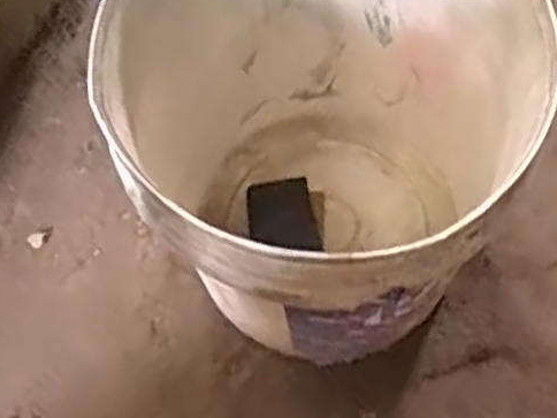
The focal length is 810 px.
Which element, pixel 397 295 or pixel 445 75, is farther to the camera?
pixel 445 75

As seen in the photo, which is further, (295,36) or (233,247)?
(295,36)

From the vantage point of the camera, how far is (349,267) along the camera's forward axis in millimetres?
457

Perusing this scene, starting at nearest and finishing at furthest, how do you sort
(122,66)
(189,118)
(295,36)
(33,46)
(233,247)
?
(233,247) < (122,66) < (189,118) < (295,36) < (33,46)

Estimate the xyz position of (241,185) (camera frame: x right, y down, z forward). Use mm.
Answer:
(-38, -24, 823)

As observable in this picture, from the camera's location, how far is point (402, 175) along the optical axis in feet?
2.647

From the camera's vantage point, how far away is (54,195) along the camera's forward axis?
81.6 cm

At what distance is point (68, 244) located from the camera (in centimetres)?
79.5

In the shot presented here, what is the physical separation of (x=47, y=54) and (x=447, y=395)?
54.5 cm

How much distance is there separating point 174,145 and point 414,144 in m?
0.241

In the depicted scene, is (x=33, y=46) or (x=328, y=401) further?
(x=33, y=46)

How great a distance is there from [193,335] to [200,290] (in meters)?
0.042

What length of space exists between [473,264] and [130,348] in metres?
0.322

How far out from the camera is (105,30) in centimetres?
52.0

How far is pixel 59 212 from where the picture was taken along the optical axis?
807 mm

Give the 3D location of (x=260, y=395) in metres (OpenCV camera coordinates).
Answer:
(-0.015, 0.164, 0.728)

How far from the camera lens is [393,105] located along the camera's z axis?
0.775m

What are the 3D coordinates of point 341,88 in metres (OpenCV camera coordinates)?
(0.062, -0.120, 0.798)

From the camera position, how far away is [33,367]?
2.442 ft

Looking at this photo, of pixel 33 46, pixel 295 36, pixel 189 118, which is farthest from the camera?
pixel 33 46

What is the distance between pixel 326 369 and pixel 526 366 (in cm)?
17.9

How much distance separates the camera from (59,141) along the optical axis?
853 millimetres

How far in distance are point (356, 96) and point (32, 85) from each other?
34.4 centimetres
